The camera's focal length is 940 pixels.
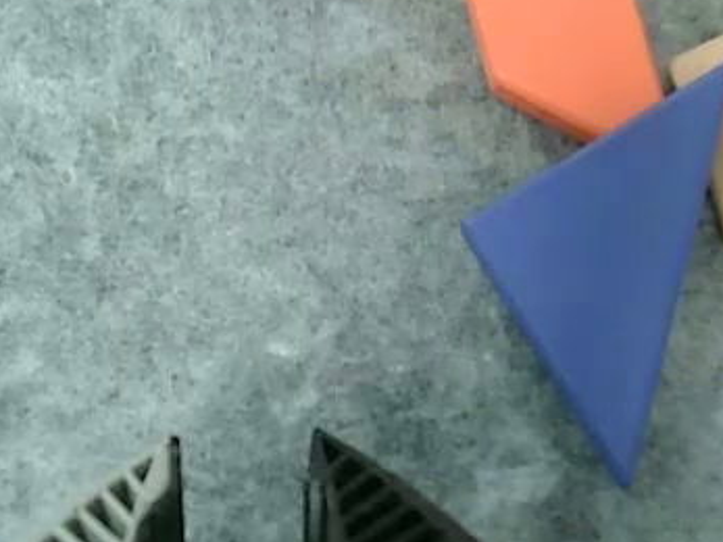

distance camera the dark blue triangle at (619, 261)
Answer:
14.7 cm
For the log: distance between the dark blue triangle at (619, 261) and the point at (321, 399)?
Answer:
5.1 cm
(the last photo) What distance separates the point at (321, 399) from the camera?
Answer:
15.2 cm
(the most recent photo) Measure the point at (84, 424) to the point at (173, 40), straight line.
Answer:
7.0 cm
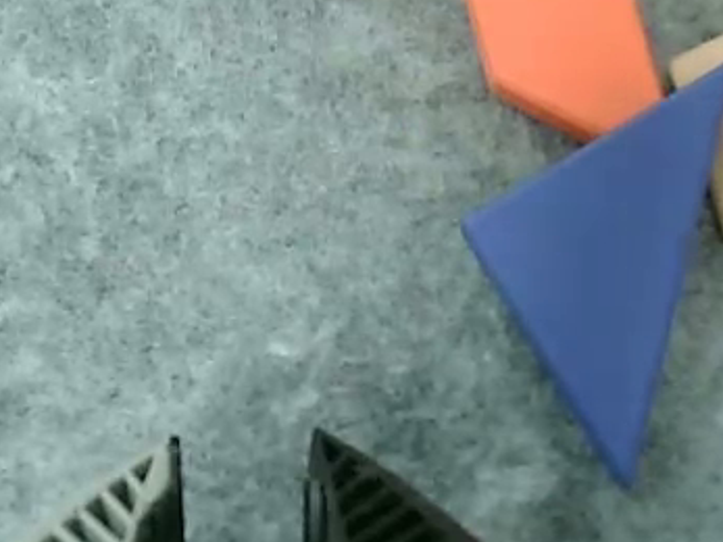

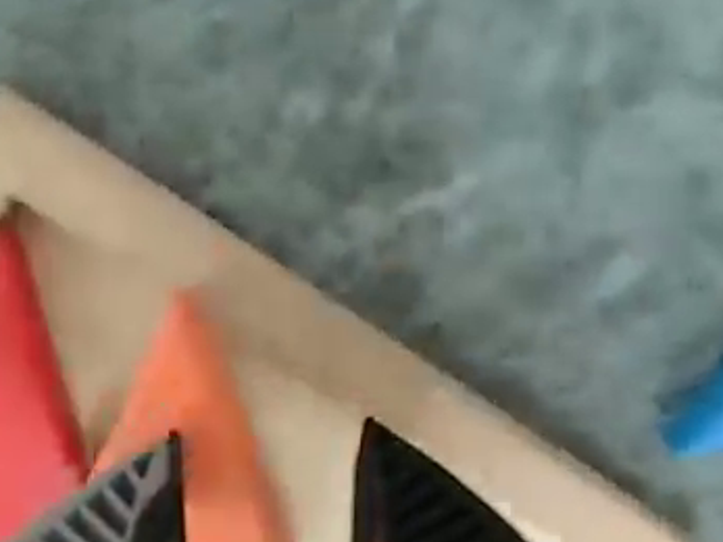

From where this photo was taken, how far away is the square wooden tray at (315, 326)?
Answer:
12.3 cm
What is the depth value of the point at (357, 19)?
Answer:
12.2 cm
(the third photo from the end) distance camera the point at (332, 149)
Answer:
16.5 cm
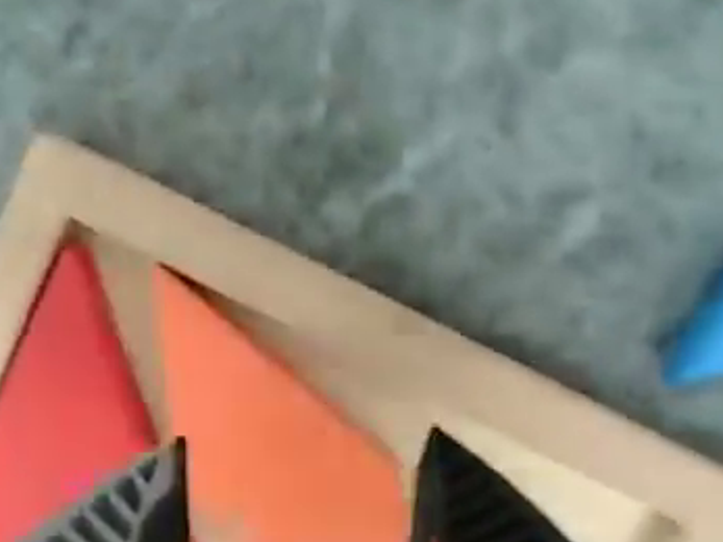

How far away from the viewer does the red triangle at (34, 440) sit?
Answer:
14.1 cm
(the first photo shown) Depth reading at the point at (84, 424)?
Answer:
14.9 cm
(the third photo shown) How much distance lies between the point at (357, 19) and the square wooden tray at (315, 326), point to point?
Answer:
3.9 cm
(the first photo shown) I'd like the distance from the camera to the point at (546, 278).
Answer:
14.8 cm
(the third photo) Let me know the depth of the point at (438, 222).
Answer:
12.9 cm
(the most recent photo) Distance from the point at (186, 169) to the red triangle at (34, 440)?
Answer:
4.8 cm
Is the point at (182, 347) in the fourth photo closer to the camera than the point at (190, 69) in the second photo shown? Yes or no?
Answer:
yes
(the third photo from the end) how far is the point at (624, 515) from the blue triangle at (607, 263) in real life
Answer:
3.9 cm
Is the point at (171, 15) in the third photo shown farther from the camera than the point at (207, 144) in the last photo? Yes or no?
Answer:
no
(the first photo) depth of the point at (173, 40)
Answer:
16.9 cm
